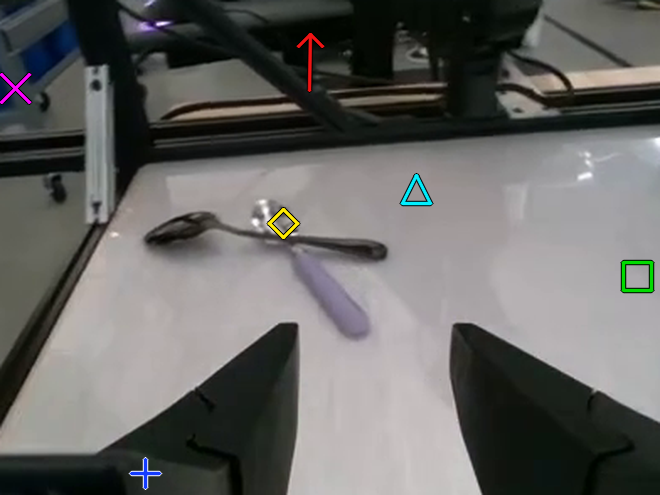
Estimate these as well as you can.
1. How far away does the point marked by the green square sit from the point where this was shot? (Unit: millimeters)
Relative to the camera, the point marked by the green square sits at a depth of 383 mm.
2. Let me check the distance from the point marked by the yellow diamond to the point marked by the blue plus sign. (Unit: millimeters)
The 3D distance between the point marked by the yellow diamond and the point marked by the blue plus sign comes to 436 mm.
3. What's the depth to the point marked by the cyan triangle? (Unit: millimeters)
The estimated depth of the point marked by the cyan triangle from the camera is 506 mm.
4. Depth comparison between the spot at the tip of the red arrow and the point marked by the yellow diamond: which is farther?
Of the spot at the tip of the red arrow and the point marked by the yellow diamond, the more distant from the viewpoint is the spot at the tip of the red arrow.
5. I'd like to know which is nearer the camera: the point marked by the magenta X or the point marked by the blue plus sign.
Between the point marked by the magenta X and the point marked by the blue plus sign, the one closer to the camera is the point marked by the blue plus sign.
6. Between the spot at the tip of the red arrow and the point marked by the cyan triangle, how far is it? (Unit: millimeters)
Measured in 3D, the distance from the point marked by the cyan triangle to the spot at the tip of the red arrow is 542 mm.
